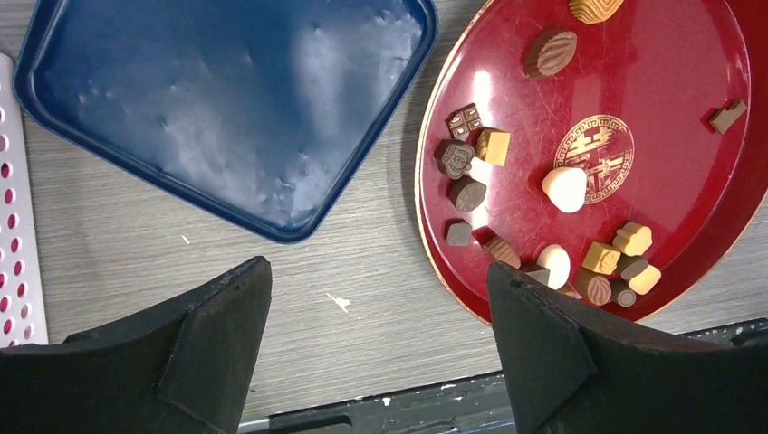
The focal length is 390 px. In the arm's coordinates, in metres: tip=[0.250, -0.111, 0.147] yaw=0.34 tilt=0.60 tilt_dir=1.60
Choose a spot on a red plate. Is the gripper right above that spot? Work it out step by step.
Red plate: pixel (662, 67)
Spot straight below the gripper: (342, 191)
Offset right in the picture ≈ 0.241 m
Offset up in the picture ≈ 0.082 m
Picture right, in the arm's axes = (cos(yaw), sin(yaw)) = (cos(0.34), sin(0.34)) = (0.943, 0.333)
Picture up, in the arm's axes = (-sin(yaw), cos(yaw)) = (-0.333, 0.943)
Move = offset right × picture right + offset up × picture up = 0.241 × (0.943, 0.333) + 0.082 × (-0.333, 0.943) = (0.200, 0.158) m
Target = tip + move = (0.250, -0.111) + (0.200, 0.158) = (0.450, 0.047) m
Length of the move = √(0.200² + 0.158²) = 0.255 m
Lined up (within 0.02 m)? 0.255 ≥ 0.02, so no
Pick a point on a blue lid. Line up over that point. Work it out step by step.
Blue lid: pixel (230, 95)
Spot straight below the gripper: (342, 191)
Offset right in the picture ≈ -0.067 m
Offset up in the picture ≈ 0.064 m
Picture right, in the arm's axes = (cos(yaw), sin(yaw)) = (cos(0.34), sin(0.34)) = (0.943, 0.333)
Picture up, in the arm's axes = (-sin(yaw), cos(yaw)) = (-0.333, 0.943)
Move = offset right × picture right + offset up × picture up = -0.067 × (0.943, 0.333) + 0.064 × (-0.333, 0.943) = (-0.084, 0.038) m
Target = tip + move = (0.250, -0.111) + (-0.084, 0.038) = (0.166, -0.073) m
Length of the move = √((-0.084)² + 0.038²) = 0.092 m
Lined up already (within 0.02 m)? 0.092 ≥ 0.02, so no
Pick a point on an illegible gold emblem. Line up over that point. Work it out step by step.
Illegible gold emblem: pixel (596, 149)
Spot straight below the gripper: (342, 191)
Offset right in the picture ≈ 0.198 m
Offset up in the picture ≈ 0.022 m
Picture right, in the arm's axes = (cos(yaw), sin(yaw)) = (cos(0.34), sin(0.34)) = (0.943, 0.333)
Picture up, in the arm's axes = (-sin(yaw), cos(yaw)) = (-0.333, 0.943)
Move = offset right × picture right + offset up × picture up = 0.198 × (0.943, 0.333) + 0.022 × (-0.333, 0.943) = (0.179, 0.087) m
Target = tip + move = (0.250, -0.111) + (0.179, 0.087) = (0.429, -0.024) m
Length of the move = √(0.179² + 0.087²) = 0.199 m
Lined up already (within 0.02 m)? 0.199 ≥ 0.02, so no
